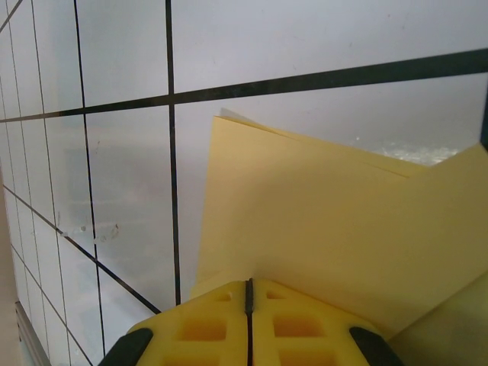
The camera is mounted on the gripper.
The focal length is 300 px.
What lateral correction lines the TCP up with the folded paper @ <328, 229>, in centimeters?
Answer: Right 1.9 cm.
